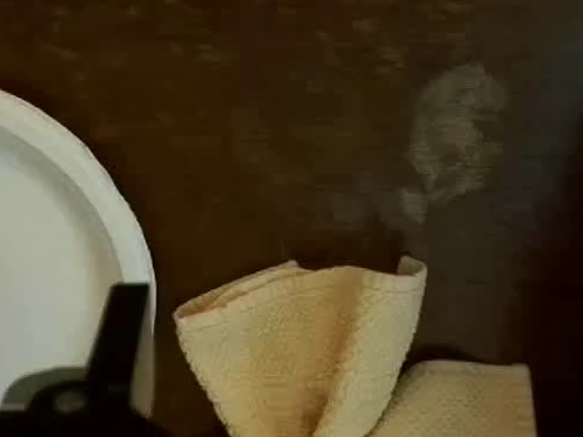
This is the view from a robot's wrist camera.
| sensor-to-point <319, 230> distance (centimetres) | 48.7 |
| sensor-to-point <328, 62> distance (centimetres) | 45.2 |
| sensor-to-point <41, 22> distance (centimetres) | 43.6 |
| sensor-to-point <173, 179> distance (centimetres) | 47.0 |
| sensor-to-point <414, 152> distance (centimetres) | 47.3 |
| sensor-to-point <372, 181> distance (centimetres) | 47.8 |
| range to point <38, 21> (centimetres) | 43.6 |
